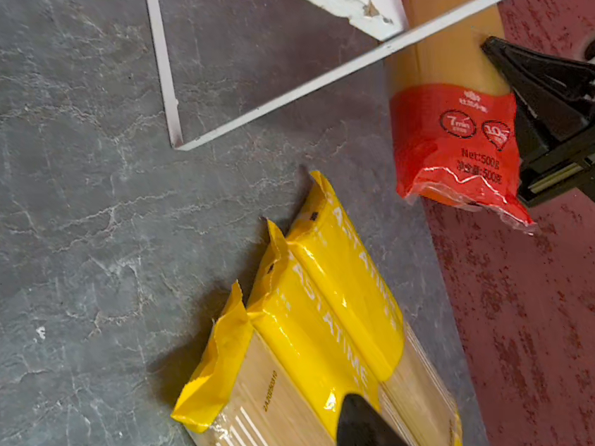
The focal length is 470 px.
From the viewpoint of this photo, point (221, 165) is 36.3 centimeters away.
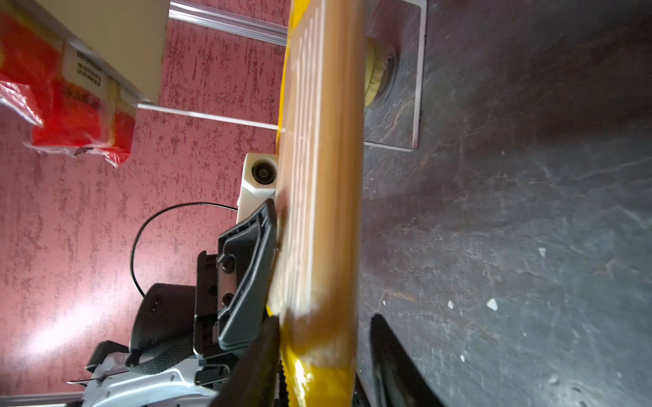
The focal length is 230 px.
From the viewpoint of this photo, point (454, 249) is 23.8 centimeters away.
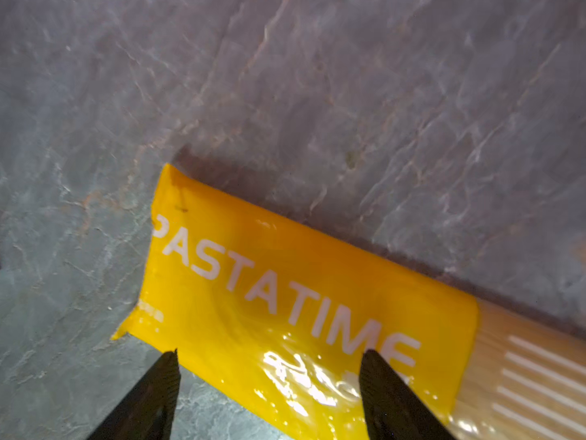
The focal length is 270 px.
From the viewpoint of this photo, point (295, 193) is 13.9 centimeters away.
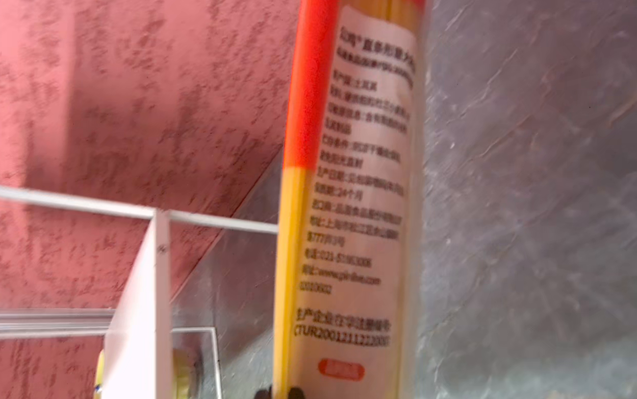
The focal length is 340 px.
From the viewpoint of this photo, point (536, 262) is 20.6 centimeters away.
